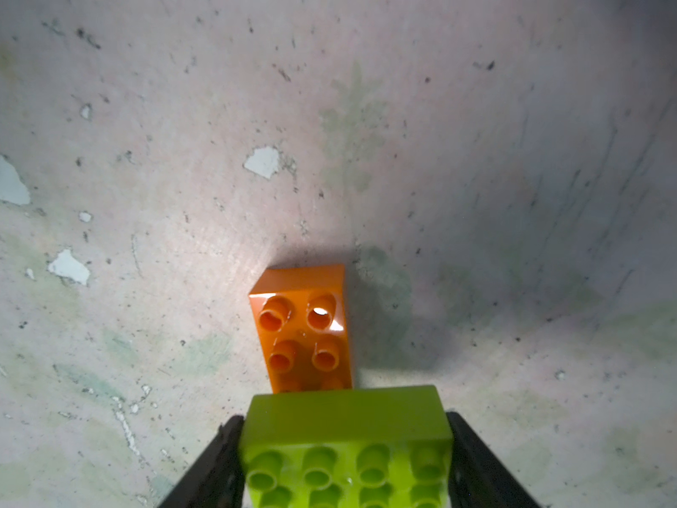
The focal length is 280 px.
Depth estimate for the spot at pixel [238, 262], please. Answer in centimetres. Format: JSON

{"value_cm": 11.4}

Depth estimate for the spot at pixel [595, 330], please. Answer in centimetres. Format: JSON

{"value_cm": 11.5}

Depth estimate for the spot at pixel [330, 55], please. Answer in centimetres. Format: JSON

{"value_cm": 8.9}

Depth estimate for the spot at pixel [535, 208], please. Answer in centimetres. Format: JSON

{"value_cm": 10.0}

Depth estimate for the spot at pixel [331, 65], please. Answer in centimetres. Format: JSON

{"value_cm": 9.0}

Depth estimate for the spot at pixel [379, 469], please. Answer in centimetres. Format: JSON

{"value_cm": 7.1}

